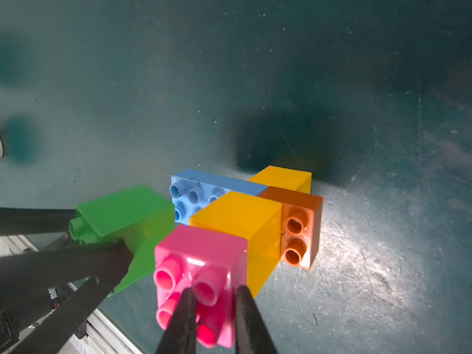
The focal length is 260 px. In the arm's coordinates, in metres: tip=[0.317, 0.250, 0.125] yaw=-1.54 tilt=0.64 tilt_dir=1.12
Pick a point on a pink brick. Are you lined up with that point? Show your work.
Pink brick: pixel (199, 257)
Spot straight below the gripper: (208, 304)
Gap right in the image ≈ -0.002 m
Gap up in the image ≈ 0.018 m
Image right, in the arm's axes = (cos(yaw), sin(yaw)) = (cos(-1.54), sin(-1.54)) = (0.031, -1.000)
Image up, in the arm's axes = (-sin(yaw), cos(yaw)) = (1.000, 0.031)
Move = gap right × image right + gap up × image up = -0.002 × (0.031, -1.000) + 0.018 × (1.000, 0.031) = (0.018, 0.003) m
Target = tip + move = (0.317, 0.250) + (0.018, 0.003) = (0.335, 0.253) m
Distance to move = √(0.018² + 0.003²) = 0.018 m
Lined up (within 0.02 m)? 0.018 < 0.02, so yes
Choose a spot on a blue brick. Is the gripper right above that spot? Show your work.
Blue brick: pixel (196, 187)
Spot straight below the gripper: (208, 304)
Gap right in the image ≈ -0.045 m
Gap up in the image ≈ 0.020 m
Image right, in the arm's axes = (cos(yaw), sin(yaw)) = (cos(-1.54), sin(-1.54)) = (0.031, -1.000)
Image up, in the arm's axes = (-sin(yaw), cos(yaw)) = (1.000, 0.031)
Move = gap right × image right + gap up × image up = -0.045 × (0.031, -1.000) + 0.020 × (1.000, 0.031) = (0.019, 0.046) m
Target = tip + move = (0.317, 0.250) + (0.019, 0.046) = (0.336, 0.296) m
Distance to move = √(0.019² + 0.046²) = 0.050 m
Lined up (within 0.02 m)? 0.050 ≥ 0.02, so no
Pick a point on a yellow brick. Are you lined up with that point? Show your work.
Yellow brick: pixel (243, 215)
Spot straight below the gripper: (208, 304)
Gap right in the image ≈ -0.002 m
Gap up in the image ≈ 0.021 m
Image right, in the arm's axes = (cos(yaw), sin(yaw)) = (cos(-1.54), sin(-1.54)) = (0.031, -1.000)
Image up, in the arm's axes = (-sin(yaw), cos(yaw)) = (1.000, 0.031)
Move = gap right × image right + gap up × image up = -0.002 × (0.031, -1.000) + 0.021 × (1.000, 0.031) = (0.021, 0.003) m
Target = tip + move = (0.317, 0.250) + (0.021, 0.003) = (0.338, 0.253) m
Distance to move = √(0.021² + 0.003²) = 0.021 m
Lined up (within 0.02 m)? 0.021 ≥ 0.02, so no
